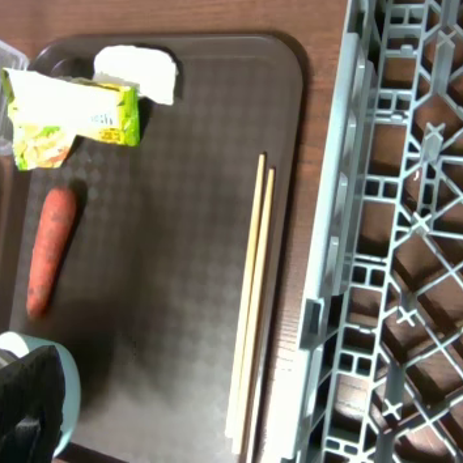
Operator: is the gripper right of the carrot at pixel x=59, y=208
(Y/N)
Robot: Y
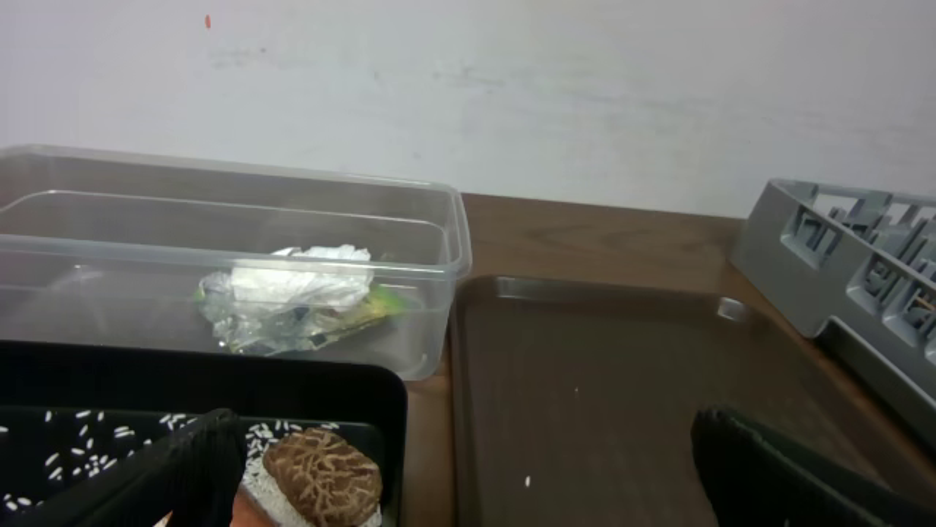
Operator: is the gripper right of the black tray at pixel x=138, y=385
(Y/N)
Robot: Y
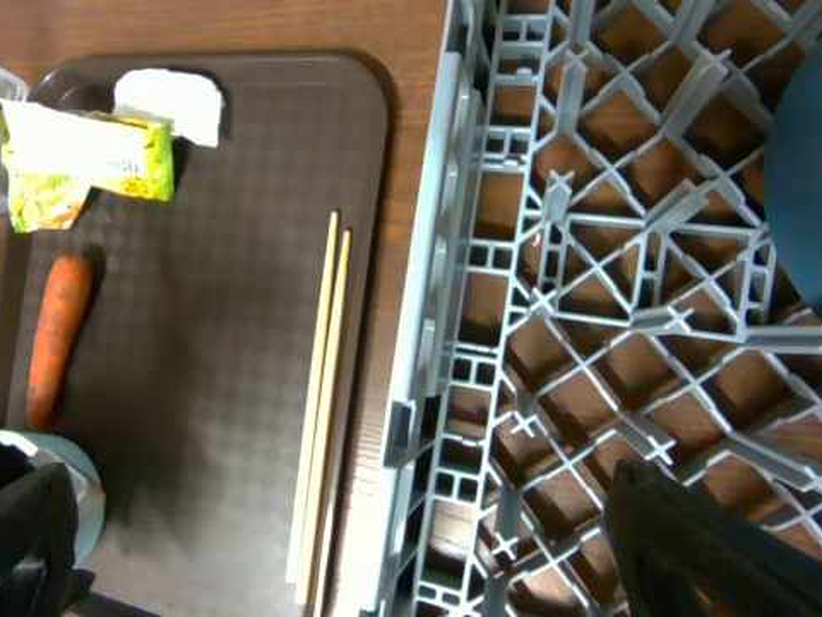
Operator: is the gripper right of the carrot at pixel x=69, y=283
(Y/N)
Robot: Y
